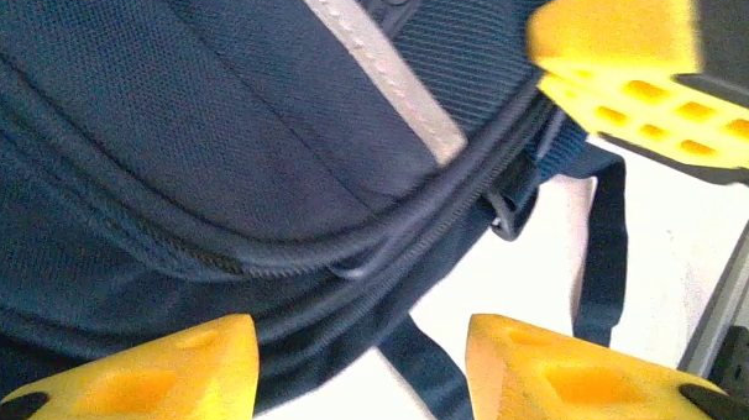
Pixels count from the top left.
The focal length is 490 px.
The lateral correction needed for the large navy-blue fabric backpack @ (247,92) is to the left.
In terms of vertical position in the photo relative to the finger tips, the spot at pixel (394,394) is further down.
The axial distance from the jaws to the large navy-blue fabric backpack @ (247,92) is 0.035 meters.
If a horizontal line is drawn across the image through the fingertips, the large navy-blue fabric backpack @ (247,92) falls above it.
